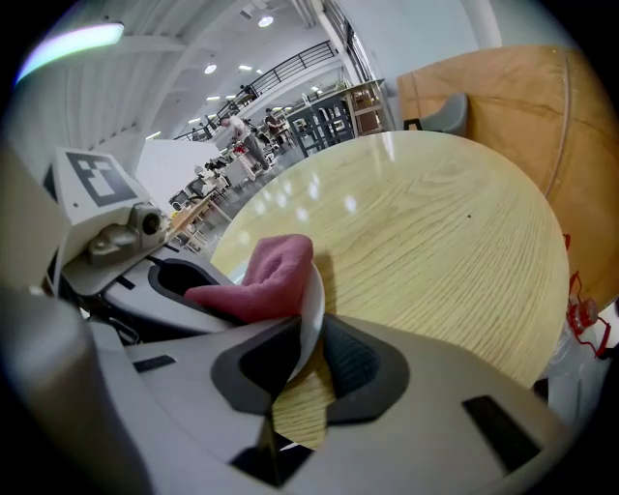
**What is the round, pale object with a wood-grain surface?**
It is a table.

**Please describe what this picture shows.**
A wide-angle view from a gripper shows its jaws at a white dish beside a reddish-pink item over a round wood-grain table, with a large indoor workspace in the background.

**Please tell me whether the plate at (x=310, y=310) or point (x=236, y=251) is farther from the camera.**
point (x=236, y=251)

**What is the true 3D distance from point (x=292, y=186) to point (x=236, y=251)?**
about 7.8 inches

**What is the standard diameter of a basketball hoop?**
A standard basketball hoop has an inside diameter of 18 inches, or about 45.7 centimetres.

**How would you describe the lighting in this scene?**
Bright indoor lighting from overhead.

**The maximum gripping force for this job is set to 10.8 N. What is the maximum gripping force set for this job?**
The maximum gripping force is set to 10.8 N.

